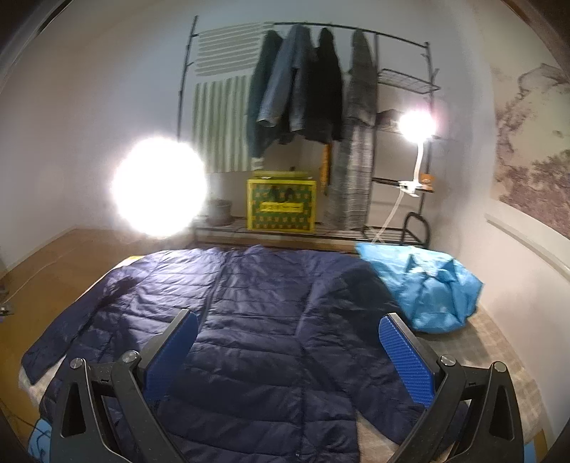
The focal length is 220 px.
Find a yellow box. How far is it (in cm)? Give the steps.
Location: (280, 204)
Edge pixels: (247, 204), (315, 206)
Span in the image = √((315 - 247)² + (206 - 204)²) = 68 px
True span ≈ 34.0 cm
Distance from the camera = focal length × true span / span in the image = 220 × 34.0 / 68 = 110.0 cm
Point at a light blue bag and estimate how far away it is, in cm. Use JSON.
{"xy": [432, 288], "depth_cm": 38.8}
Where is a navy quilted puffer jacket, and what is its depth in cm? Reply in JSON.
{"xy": [285, 357], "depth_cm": 32.4}
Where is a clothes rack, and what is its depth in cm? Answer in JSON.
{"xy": [390, 77], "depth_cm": 82.6}
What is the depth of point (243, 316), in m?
0.422
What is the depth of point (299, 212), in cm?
107.4
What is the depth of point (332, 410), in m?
0.237
